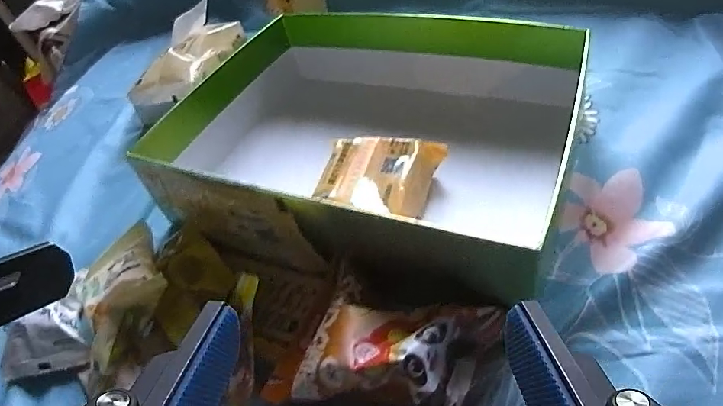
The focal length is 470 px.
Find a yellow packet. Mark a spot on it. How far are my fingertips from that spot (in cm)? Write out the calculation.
Where the fingertips would meet: pixel (377, 314), depth ≈ 12.9 cm
Yellow packet: pixel (371, 174), depth ≈ 29.2 cm
Forward = object depth − fingertip depth = 29.2 − 12.9 = 16.3 cm
Right of the fingertips ≈ -0.2 cm
Down from the fingertips ≈ -4.3 cm
Straight-line distance = √(forward² + right² + down²) = √(16.3² + (-0.2)² + (-4.3)²) = 16.9 cm
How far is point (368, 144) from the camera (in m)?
0.310
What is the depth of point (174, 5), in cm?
66.6
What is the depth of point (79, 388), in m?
0.239
